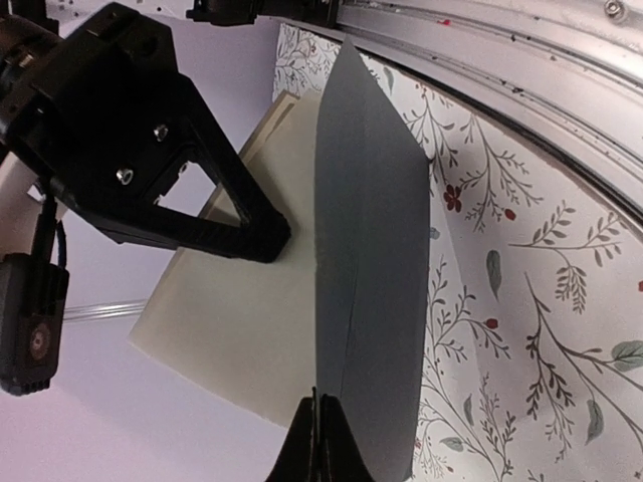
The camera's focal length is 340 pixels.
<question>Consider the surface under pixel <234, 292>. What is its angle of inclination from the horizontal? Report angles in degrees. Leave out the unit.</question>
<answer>86</answer>
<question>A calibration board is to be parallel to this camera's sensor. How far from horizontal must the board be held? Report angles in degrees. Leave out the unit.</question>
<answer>69</answer>
